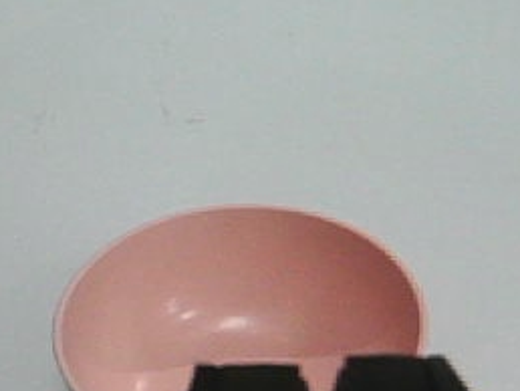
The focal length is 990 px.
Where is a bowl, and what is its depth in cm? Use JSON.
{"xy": [244, 283], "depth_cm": 41.0}
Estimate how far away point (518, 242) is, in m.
0.489
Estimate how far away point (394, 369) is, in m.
0.110
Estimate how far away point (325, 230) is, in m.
0.404
